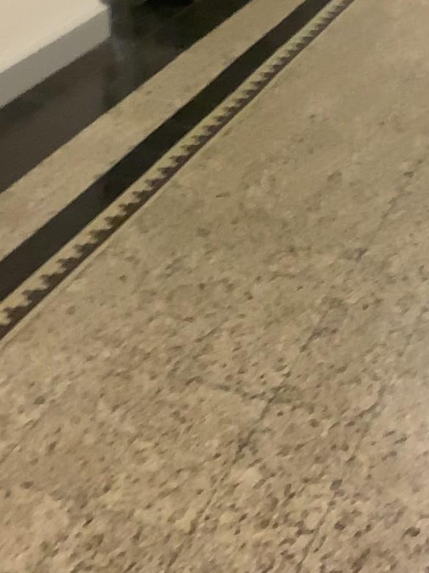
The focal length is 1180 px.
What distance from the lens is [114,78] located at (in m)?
3.92

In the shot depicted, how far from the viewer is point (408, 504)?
2.15 metres

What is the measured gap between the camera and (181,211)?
10.2ft

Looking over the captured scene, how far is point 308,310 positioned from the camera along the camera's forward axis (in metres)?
2.69

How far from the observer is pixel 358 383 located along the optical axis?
2459 millimetres

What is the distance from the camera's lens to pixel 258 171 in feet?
10.9

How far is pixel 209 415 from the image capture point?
2.37 meters
